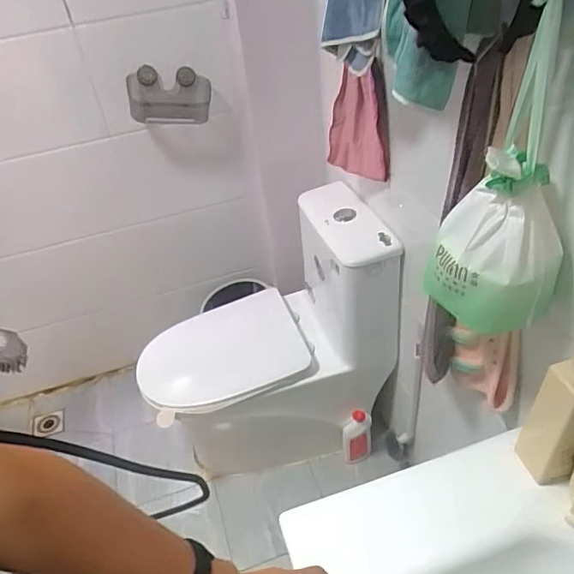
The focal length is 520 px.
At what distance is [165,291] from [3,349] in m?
0.615

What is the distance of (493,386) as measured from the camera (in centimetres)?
94.6

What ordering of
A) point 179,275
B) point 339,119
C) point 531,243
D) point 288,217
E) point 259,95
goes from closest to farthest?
point 531,243, point 339,119, point 259,95, point 288,217, point 179,275

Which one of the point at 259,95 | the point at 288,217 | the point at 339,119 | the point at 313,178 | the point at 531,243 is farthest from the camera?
the point at 288,217

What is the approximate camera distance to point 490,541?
67.3 centimetres

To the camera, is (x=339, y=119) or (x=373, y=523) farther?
(x=339, y=119)

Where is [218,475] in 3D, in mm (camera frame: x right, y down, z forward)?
(-218, 598, 1650)

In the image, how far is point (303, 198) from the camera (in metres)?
1.411

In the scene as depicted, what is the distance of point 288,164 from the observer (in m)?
1.536

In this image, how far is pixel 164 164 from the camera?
61.10 inches

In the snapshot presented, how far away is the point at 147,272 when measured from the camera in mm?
1806

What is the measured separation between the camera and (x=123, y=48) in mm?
1265

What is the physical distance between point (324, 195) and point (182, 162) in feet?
1.467

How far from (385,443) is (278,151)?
917 millimetres

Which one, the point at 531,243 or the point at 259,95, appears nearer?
the point at 531,243

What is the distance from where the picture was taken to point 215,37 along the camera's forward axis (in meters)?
1.203

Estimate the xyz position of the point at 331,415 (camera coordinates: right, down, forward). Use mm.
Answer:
(127, 362, 1474)

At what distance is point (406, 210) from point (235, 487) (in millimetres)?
975

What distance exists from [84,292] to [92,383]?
0.370 m

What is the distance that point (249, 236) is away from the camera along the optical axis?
5.652 feet

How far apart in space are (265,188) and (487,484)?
1.139 m

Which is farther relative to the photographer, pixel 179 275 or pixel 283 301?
pixel 179 275

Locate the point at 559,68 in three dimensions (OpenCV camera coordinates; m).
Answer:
(0.320, -0.256, 0.611)
